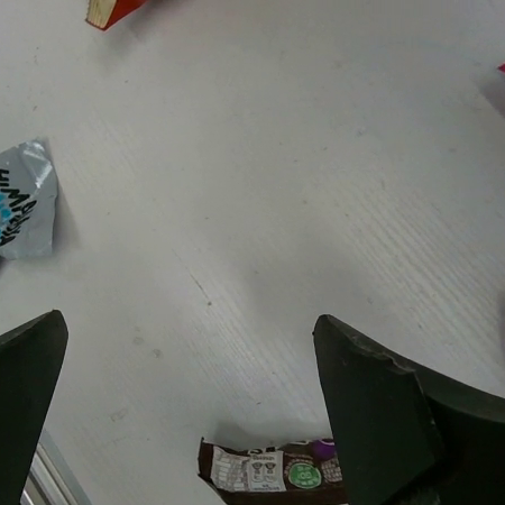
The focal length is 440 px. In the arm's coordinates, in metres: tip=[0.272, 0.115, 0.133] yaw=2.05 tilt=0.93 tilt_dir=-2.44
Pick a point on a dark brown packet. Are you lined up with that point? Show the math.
Dark brown packet: at (281, 481)
Spot straight below the gripper: (253, 305)
Error right in the image ~ 0.021 m
Error up in the image ~ -0.091 m
Image right, in the arm's axes = (cos(yaw), sin(yaw)) = (cos(2.05), sin(2.05)) = (-0.461, 0.887)
Image up, in the arm's axes = (-sin(yaw), cos(yaw)) = (-0.887, -0.461)
Move = error right * image right + error up * image up = 0.021 * (-0.461, 0.887) + (-0.091) * (-0.887, -0.461) = (0.071, 0.061) m
Goal = tip + move = (0.272, 0.115) + (0.071, 0.061) = (0.343, 0.176) m
Distance to move = sqrt(0.071**2 + 0.061**2) = 0.094 m
Lined up (within 0.02 m)? 0.094 >= 0.02, so no
